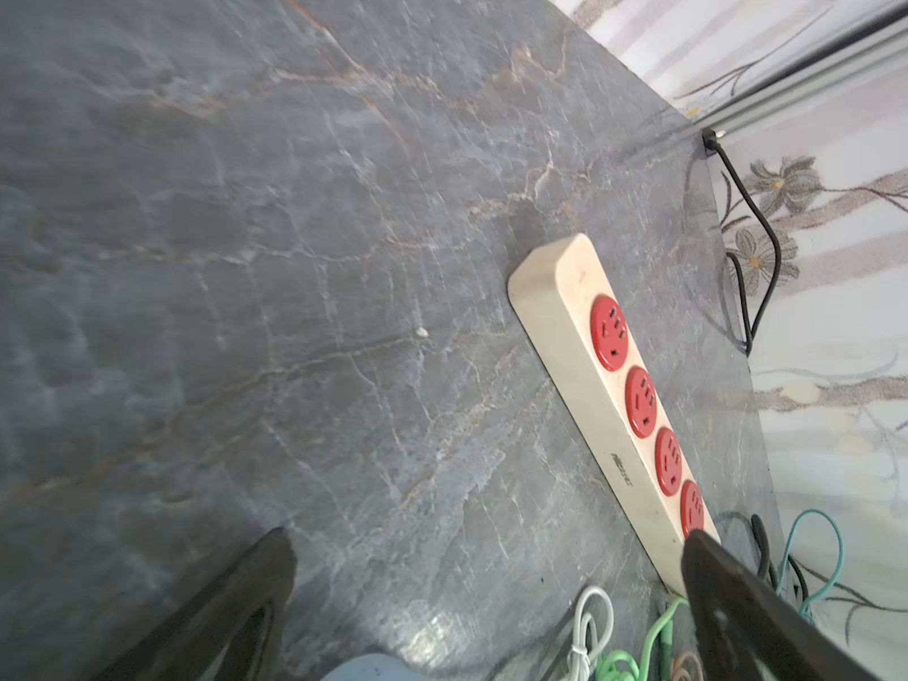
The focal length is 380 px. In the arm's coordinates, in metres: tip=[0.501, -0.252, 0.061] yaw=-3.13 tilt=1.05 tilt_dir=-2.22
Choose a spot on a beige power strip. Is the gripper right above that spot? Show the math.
Beige power strip: at (566, 306)
Where the gripper would land: (393, 529)
Offset right in the image ≈ 0.063 m
Offset up in the image ≈ 0.081 m
Image right, in the arm's axes = (cos(yaw), sin(yaw)) = (cos(-3.13), sin(-3.13)) = (-1.000, -0.012)
Image up, in the arm's axes = (-sin(yaw), cos(yaw)) = (0.012, -1.000)
Move = offset right * image right + offset up * image up = 0.063 * (-1.000, -0.012) + 0.081 * (0.012, -1.000) = (-0.062, -0.082) m
Target = tip + move = (0.501, -0.252) + (-0.062, -0.082) = (0.439, -0.334) m
Length of the move = sqrt((-0.062)^2 + (-0.082)^2) = 0.103 m
Lined up (within 0.02 m)? 0.103 >= 0.02, so no
